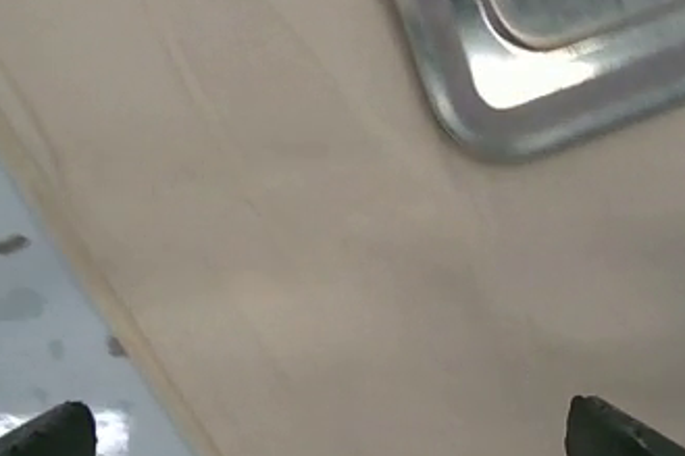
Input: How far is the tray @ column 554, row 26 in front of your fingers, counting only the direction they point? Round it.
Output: 0.20 m
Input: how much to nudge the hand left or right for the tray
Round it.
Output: 0.08 m to the right
